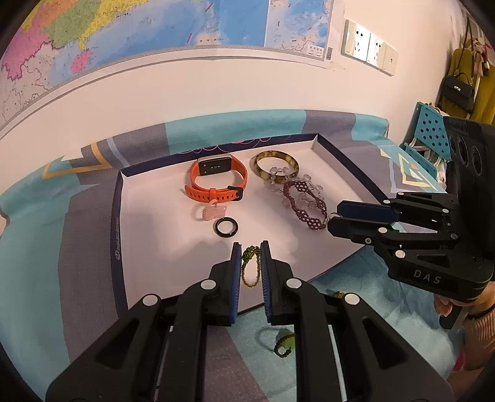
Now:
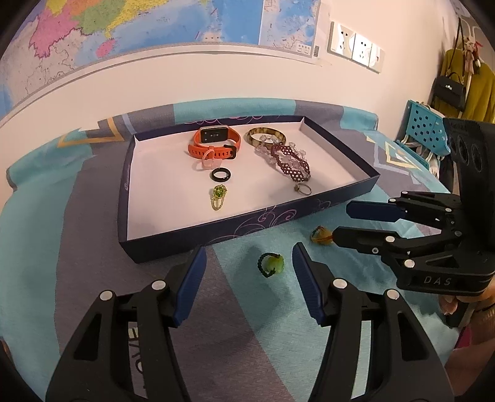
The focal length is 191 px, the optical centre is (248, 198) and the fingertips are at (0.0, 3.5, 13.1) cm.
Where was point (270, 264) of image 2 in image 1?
[287, 345]
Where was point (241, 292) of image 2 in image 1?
[257, 370]
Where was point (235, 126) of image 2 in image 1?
[240, 152]
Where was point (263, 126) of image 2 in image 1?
[272, 149]
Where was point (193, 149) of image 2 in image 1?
[191, 191]
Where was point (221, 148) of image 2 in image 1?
[224, 191]
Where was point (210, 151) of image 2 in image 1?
[211, 194]
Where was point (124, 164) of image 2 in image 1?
[112, 218]
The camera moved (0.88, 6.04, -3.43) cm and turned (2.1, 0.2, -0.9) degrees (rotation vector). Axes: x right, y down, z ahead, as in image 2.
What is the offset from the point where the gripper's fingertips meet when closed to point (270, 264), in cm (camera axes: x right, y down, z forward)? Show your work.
Match in image 1: (287, 345)
Lens distortion: too large to triangulate
Estimated depth ≈ 13.9 cm
Right of the camera ≈ 1.7 cm
Down from the camera ≈ 5.1 cm
Offset = (right, down, depth) - fingertips = (1.7, 5.1, 13.9) - (0.0, 3.5, 13.1) = (1.7, 1.6, 0.8) cm
Between the fingers? maybe
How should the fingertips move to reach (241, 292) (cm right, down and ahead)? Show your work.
Match in image 1: (257, 370)
Lens distortion: too large to triangulate
Estimated depth ≈ 12.7 cm
Right of the camera ≈ -0.5 cm
Down from the camera ≈ 6.9 cm
Offset = (right, down, depth) - fingertips = (-0.5, 6.9, 12.7) - (0.0, 3.5, 13.1) = (-0.5, 3.4, -0.4) cm
Between the fingers? no
